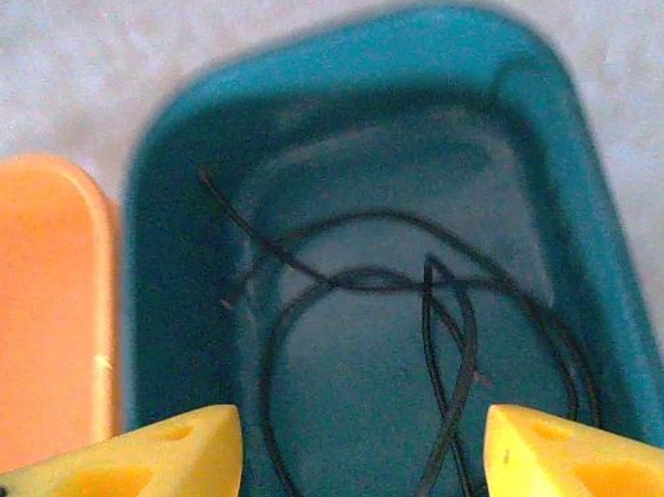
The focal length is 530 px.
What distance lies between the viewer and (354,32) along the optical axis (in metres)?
0.19

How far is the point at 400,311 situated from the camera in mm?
221

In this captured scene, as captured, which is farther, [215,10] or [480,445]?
[215,10]

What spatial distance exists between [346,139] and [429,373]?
0.358 ft

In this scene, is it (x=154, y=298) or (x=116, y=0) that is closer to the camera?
(x=154, y=298)

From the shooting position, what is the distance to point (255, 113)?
8.68 inches

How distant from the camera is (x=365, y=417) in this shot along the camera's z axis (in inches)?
8.55

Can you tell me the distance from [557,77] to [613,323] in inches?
3.01

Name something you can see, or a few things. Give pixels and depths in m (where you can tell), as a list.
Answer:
- dark cable (332, 281)
- teal tray (601, 215): 0.144 m

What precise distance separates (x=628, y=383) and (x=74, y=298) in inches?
9.99

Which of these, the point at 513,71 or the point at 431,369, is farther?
the point at 431,369

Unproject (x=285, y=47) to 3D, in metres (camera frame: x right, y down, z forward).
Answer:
(-0.017, -0.075, 0.195)

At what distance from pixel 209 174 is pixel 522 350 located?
150mm

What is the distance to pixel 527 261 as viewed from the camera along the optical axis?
207 millimetres

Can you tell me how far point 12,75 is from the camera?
13.41 inches

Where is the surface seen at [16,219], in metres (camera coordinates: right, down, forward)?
(-0.156, -0.015, 0.267)

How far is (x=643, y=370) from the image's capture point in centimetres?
13.2

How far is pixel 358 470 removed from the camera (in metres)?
0.21
